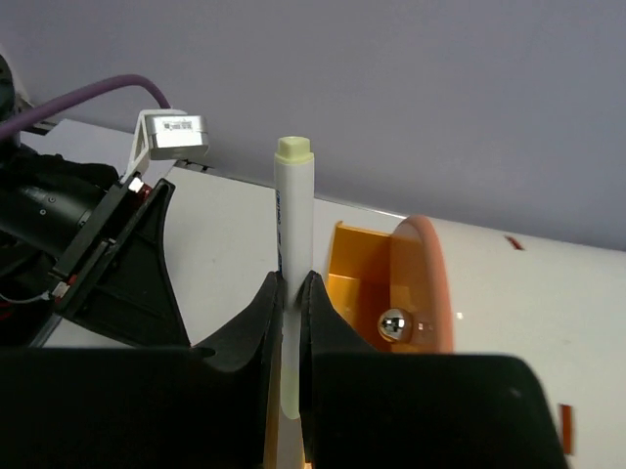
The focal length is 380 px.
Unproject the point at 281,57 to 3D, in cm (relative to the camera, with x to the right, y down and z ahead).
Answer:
(-4.2, -23.8, 49.5)

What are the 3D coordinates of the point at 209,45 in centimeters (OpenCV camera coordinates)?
(-13.7, -25.8, 50.3)

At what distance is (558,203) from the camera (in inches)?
22.74

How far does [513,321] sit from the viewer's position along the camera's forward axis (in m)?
0.199

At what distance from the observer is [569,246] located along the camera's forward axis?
25.9 cm

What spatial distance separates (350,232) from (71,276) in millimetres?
209

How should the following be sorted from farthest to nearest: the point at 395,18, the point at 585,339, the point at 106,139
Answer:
the point at 106,139 → the point at 395,18 → the point at 585,339

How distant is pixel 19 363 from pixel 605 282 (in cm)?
27.5

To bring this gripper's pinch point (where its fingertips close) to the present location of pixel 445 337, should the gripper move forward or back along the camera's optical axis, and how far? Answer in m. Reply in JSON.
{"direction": "forward", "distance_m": 0.043}

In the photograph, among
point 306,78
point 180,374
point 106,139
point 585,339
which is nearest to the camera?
point 180,374

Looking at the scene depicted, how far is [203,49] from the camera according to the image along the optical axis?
508mm

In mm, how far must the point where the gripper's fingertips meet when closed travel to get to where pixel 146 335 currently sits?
144

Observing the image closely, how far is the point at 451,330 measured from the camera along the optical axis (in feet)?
0.635

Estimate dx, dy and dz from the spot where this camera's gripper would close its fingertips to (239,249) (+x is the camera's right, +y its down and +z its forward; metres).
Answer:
(-0.095, -0.004, 0.373)

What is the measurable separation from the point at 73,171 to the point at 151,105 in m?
0.386

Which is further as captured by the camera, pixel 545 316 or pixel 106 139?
pixel 106 139

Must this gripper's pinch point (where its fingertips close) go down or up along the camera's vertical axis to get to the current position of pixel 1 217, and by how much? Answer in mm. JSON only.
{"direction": "up", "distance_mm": 31}

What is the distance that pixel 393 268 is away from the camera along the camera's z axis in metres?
0.300

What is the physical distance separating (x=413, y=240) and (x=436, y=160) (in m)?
0.346

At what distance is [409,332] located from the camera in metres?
0.233

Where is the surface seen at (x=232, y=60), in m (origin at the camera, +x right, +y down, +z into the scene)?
(-0.109, -0.243, 0.512)

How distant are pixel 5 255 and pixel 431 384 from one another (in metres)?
0.434

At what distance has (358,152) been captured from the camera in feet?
1.912

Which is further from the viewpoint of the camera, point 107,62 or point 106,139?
point 106,139

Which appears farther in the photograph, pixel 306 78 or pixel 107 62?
pixel 107 62

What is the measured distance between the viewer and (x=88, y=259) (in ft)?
0.741

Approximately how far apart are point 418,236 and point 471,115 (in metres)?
0.329
